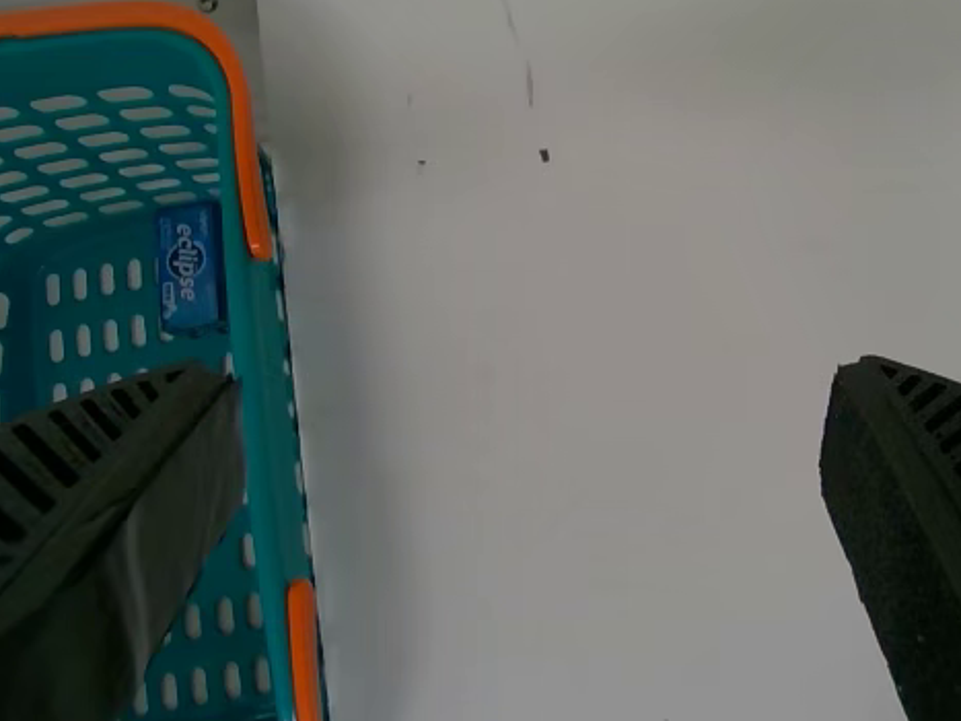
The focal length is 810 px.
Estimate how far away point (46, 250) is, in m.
0.51
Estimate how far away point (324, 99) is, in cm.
38.4
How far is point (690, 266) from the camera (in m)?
0.37
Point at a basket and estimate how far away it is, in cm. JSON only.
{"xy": [91, 118], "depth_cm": 40.4}
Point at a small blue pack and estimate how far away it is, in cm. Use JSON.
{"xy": [192, 301], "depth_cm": 48.5}
